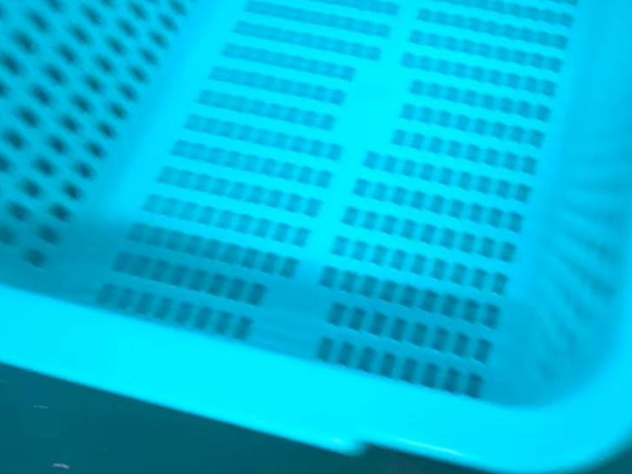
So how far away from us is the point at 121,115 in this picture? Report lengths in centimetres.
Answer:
Somewhere near 31 centimetres.
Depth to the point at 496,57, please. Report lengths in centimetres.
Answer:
It's about 30 centimetres away.
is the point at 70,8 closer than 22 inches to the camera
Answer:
yep
